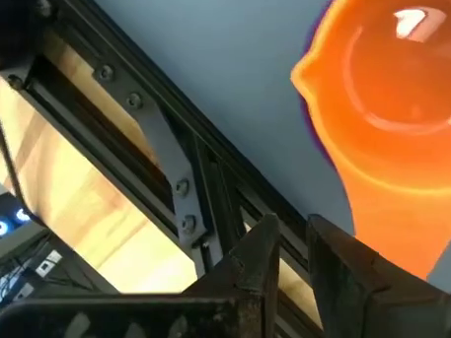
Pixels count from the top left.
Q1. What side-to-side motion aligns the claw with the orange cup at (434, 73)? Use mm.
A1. Right 61 mm.

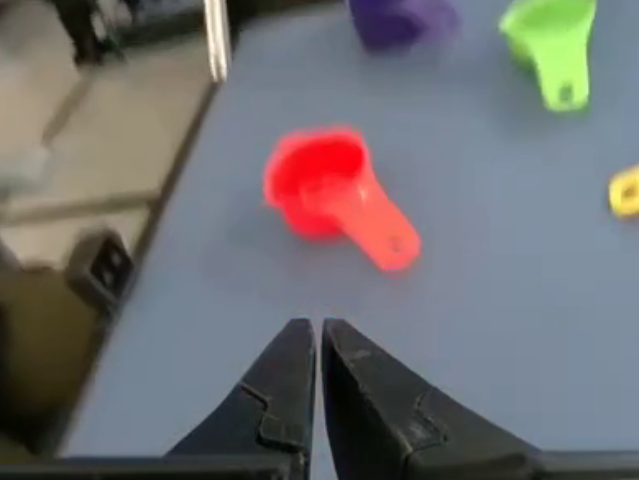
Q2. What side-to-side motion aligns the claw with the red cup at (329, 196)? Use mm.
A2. Right 25 mm.

